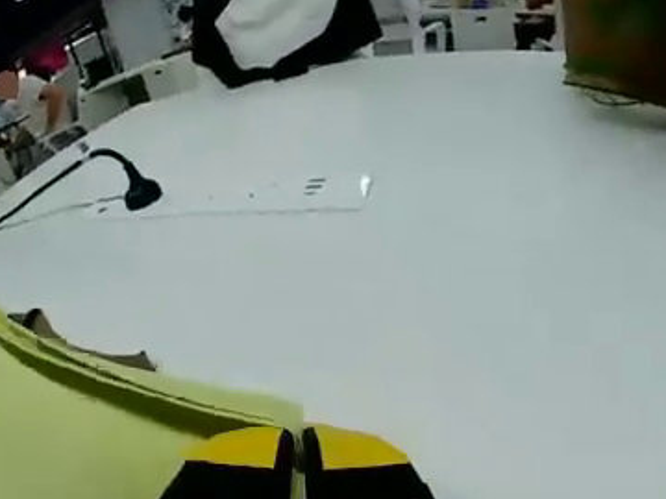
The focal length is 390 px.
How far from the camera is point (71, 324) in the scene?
0.669 feet

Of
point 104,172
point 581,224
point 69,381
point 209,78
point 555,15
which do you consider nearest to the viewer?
point 69,381

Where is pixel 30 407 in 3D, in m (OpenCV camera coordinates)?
(-0.151, 0.082, 0.142)

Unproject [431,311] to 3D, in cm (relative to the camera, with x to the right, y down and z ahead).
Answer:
(4.5, 2.8, 17.1)

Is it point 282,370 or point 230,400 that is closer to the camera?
point 230,400

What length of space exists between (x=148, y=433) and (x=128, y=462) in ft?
0.051

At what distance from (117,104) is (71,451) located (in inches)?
169.53

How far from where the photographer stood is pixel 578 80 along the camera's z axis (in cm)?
42.3

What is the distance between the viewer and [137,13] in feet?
15.545

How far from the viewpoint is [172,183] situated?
35.9 cm

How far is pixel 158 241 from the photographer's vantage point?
27.0 centimetres

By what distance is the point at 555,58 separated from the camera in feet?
1.891

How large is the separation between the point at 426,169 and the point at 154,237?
213mm

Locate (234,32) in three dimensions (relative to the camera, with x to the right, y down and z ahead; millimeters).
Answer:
(-230, -528, 818)

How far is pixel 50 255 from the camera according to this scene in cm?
29.0

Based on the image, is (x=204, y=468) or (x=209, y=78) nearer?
(x=204, y=468)

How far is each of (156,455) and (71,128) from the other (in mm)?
2384

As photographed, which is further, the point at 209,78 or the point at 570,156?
the point at 209,78

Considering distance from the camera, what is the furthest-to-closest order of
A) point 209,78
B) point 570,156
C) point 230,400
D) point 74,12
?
point 74,12
point 209,78
point 570,156
point 230,400

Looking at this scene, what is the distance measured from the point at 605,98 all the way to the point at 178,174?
0.516 m

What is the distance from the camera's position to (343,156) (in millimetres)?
330

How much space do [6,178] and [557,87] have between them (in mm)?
2423

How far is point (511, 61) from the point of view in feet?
1.868
